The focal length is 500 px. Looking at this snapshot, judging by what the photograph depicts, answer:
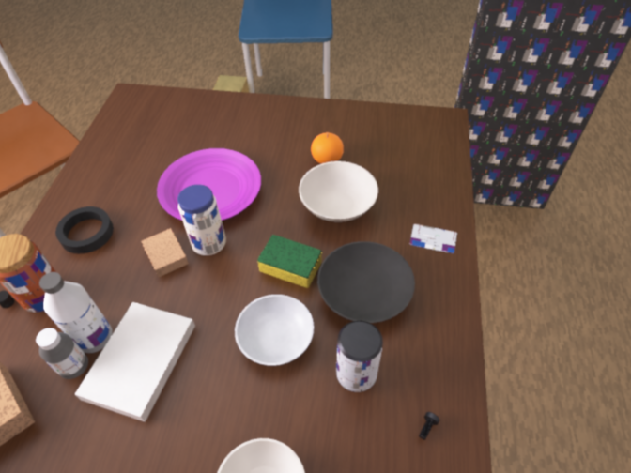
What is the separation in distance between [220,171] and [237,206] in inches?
4.99

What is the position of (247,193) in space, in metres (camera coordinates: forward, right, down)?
(1.066, -0.144, -0.091)

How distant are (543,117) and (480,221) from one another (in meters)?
0.52

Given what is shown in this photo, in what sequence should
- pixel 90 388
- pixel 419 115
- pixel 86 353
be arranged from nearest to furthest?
pixel 90 388 → pixel 86 353 → pixel 419 115

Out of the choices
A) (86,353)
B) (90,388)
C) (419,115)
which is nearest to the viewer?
(90,388)

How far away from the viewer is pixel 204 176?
111.2 cm

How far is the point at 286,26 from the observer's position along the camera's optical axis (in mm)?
2366

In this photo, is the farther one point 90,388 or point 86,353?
point 86,353

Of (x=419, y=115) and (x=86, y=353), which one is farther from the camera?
(x=419, y=115)

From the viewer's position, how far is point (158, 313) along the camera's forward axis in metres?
0.88

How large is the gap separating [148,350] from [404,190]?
60.1 centimetres

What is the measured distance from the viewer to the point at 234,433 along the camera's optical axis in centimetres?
77.3

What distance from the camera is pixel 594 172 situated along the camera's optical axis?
237.9cm

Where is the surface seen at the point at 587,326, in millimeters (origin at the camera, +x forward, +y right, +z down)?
(1882, 1017, 335)

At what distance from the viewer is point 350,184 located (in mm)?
1076

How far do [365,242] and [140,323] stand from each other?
1.399 feet

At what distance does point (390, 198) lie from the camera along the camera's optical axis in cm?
106.7

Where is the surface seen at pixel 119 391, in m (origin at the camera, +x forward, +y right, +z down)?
(0.791, -0.307, 0.243)

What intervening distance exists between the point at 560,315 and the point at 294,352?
56.85 inches

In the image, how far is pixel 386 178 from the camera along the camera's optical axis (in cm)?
110.4

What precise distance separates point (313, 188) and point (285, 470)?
55.4cm

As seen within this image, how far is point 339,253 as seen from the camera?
94.5cm
